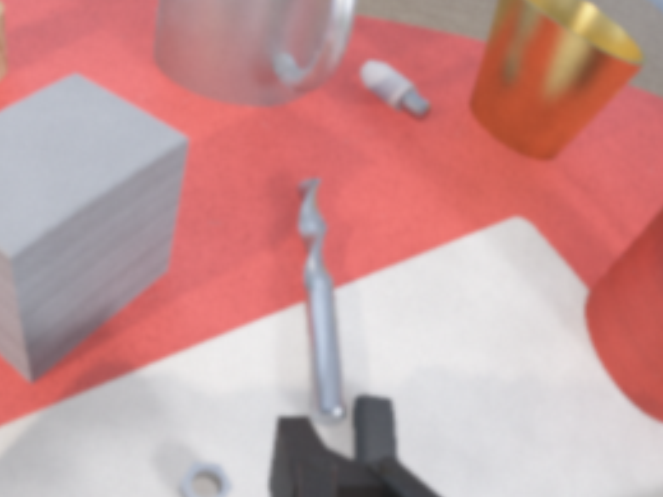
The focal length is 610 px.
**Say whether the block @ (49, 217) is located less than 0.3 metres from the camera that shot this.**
yes

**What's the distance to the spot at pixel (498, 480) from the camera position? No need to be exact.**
about 0.19 metres

